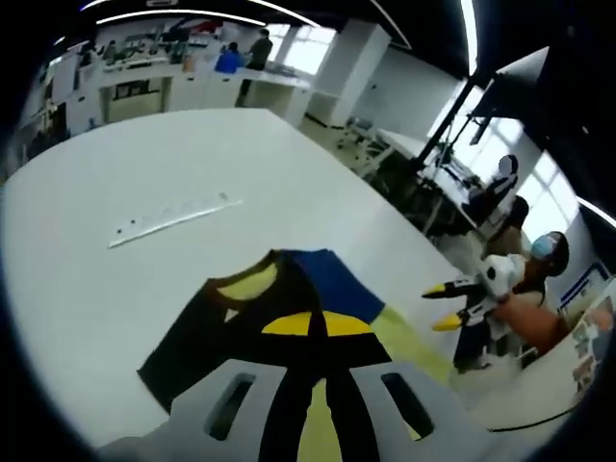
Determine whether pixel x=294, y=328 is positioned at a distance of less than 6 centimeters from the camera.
no
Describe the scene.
A wide-angle view shows a large white table in a bright indoor workspace, with a dark, blue and yellow-green shirt lying near the gripper. Another gripper with yellow-tipped fingers reaches in from the right, near a person in a face mask. More people, desks and windows are visible in the background.
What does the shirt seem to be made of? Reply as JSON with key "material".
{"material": "fabric"}
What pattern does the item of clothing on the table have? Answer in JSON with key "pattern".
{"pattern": "color-block"}
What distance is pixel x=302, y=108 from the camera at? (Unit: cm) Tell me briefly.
In camera coordinates, pixel x=302, y=108 has a depth of 260 centimeters.
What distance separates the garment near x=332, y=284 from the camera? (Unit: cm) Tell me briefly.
The z-distance from the camera to the garment near x=332, y=284 is 35 centimeters.
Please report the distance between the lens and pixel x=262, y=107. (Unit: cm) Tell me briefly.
The depth of pixel x=262, y=107 is 266 centimeters.
